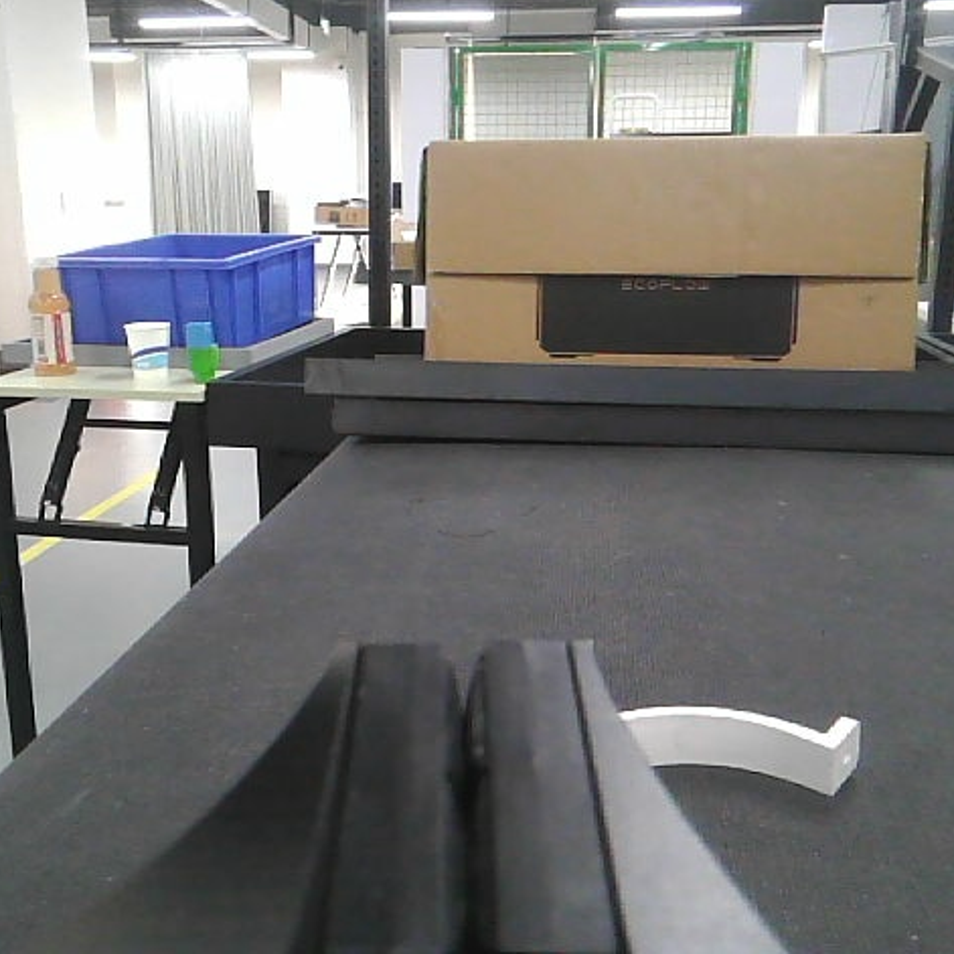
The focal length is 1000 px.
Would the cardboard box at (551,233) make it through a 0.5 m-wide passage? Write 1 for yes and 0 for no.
1
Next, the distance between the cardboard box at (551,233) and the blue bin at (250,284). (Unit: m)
0.81 m
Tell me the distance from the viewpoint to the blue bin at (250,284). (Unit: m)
1.64 m
